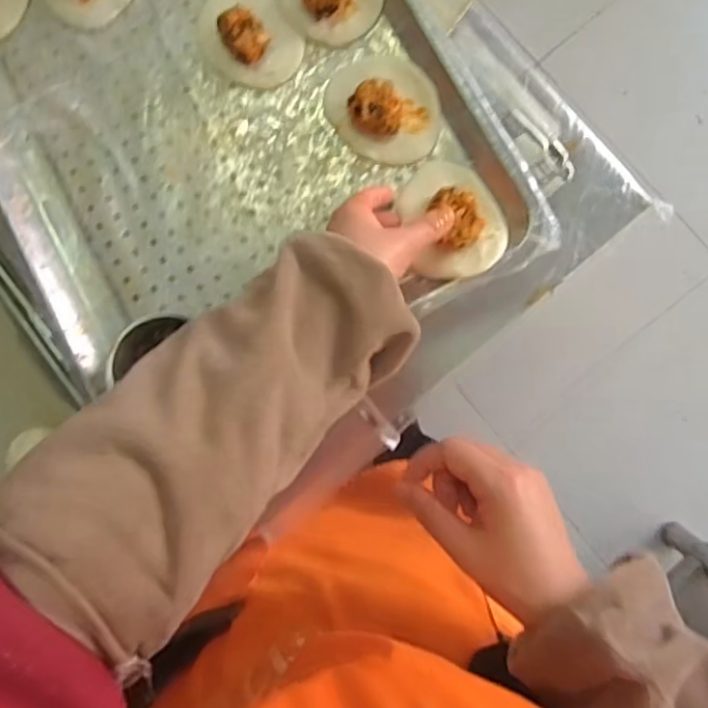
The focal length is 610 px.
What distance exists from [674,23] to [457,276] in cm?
114.5

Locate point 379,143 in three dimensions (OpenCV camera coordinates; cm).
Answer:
(2.0, -17.3, 47.1)

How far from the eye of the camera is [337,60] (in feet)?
1.556

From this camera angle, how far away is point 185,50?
1.535ft

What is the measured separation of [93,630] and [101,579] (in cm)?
2.2

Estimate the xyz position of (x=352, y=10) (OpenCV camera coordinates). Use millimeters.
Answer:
(-1, -286, 461)

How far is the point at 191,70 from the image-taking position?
468 millimetres

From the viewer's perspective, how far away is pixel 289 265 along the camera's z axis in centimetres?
34.7

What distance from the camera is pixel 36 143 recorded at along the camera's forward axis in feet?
1.548

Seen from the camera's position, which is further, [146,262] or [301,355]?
[146,262]

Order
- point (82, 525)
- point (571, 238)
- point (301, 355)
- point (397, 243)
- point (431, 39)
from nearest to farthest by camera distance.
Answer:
1. point (82, 525)
2. point (301, 355)
3. point (397, 243)
4. point (431, 39)
5. point (571, 238)

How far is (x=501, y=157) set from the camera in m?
0.470

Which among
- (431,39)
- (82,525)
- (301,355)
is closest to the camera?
(82,525)

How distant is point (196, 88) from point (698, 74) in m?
1.203

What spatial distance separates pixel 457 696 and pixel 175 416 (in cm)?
16.2

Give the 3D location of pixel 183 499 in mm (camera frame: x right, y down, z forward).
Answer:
(-76, 61, 281)

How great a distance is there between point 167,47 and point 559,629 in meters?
0.491

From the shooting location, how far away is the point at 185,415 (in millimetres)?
295

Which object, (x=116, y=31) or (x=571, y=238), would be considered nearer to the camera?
(x=116, y=31)

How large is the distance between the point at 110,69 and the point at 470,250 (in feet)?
1.108

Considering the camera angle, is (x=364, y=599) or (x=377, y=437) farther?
(x=377, y=437)

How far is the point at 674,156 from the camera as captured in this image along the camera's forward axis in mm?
1290

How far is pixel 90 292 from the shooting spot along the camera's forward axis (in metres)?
0.485
